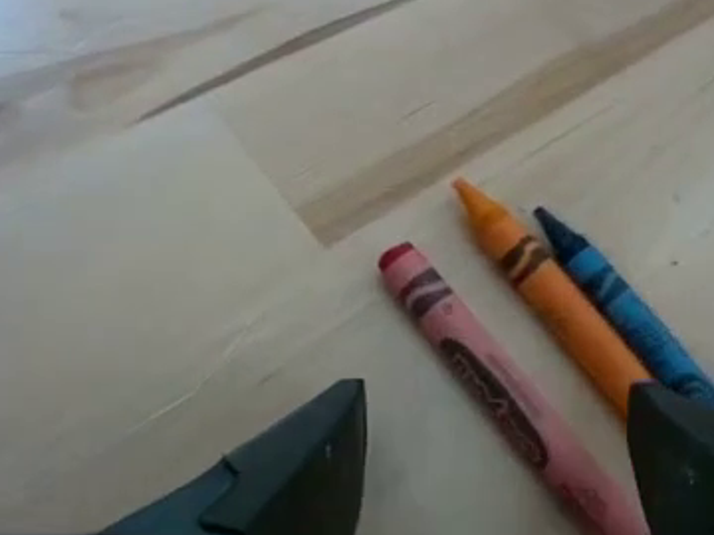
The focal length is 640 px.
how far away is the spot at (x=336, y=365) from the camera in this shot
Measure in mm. Close to 118 millimetres.
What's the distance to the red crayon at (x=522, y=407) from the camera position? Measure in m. Its depth is about 0.113 metres.
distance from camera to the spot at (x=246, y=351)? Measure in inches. Approximately 4.6 inches.
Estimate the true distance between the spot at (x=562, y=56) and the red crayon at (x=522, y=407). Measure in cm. 9.2 centimetres or so.
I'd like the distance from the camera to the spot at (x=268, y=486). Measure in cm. It's roughly 6.8 centimetres from the lens.
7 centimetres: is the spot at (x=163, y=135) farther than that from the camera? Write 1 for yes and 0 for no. 1
